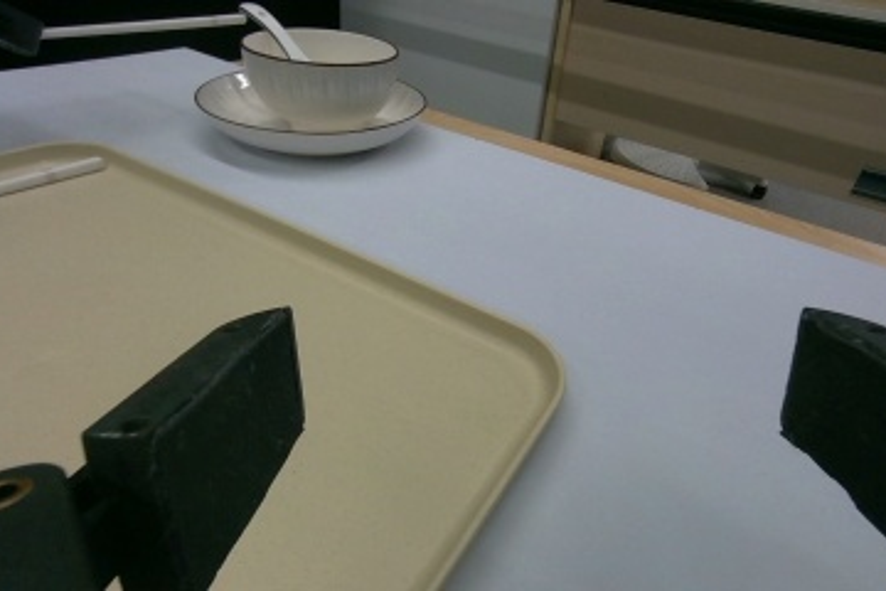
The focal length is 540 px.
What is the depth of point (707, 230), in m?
0.38
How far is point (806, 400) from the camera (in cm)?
9.2
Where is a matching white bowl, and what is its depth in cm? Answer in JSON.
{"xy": [326, 92], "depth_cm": 37.6}
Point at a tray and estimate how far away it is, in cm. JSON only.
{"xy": [124, 259], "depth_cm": 27.5}
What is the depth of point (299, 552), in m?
0.17
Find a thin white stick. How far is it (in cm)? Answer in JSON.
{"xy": [57, 173], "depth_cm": 33.1}
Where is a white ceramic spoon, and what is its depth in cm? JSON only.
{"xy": [281, 38], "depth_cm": 42.0}
